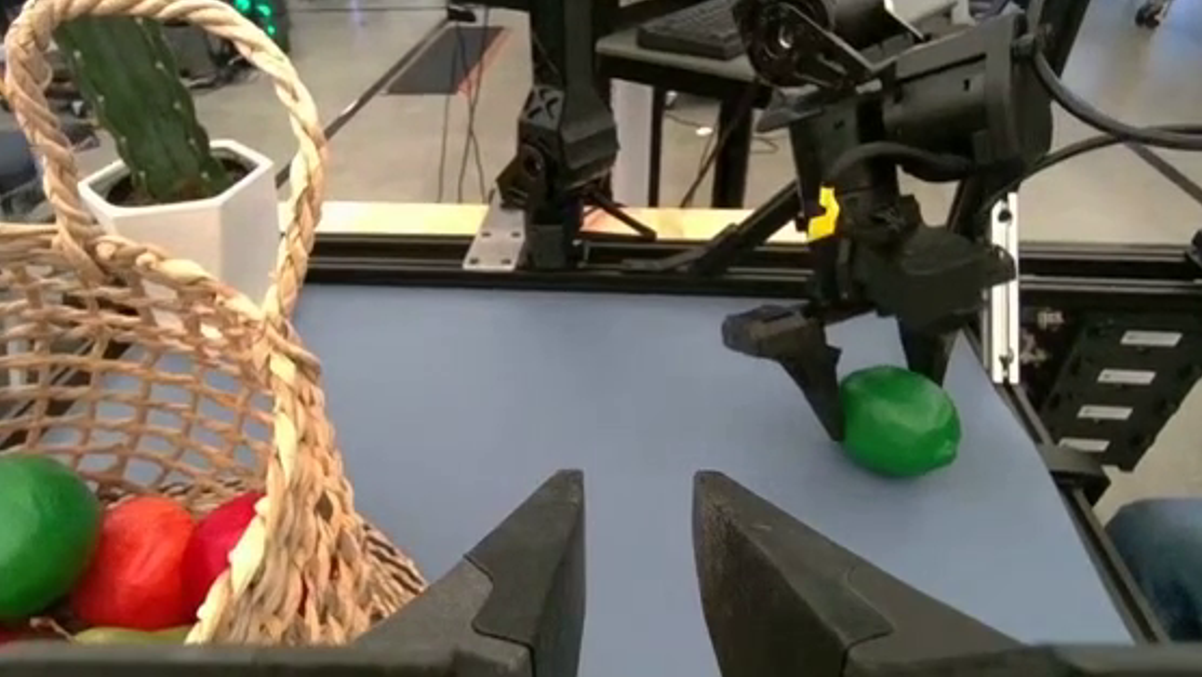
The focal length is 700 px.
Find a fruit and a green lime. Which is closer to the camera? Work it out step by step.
Fruit: at (3, 543), depth ≈ 28.2 cm
Green lime: at (900, 444), depth ≈ 43.9 cm
Depths: 28.2 < 43.9
Closer to the camera: fruit
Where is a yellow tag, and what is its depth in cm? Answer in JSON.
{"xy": [824, 226], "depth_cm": 42.3}
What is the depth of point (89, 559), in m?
0.317
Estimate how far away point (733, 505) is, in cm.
9.1
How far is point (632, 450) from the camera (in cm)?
49.4
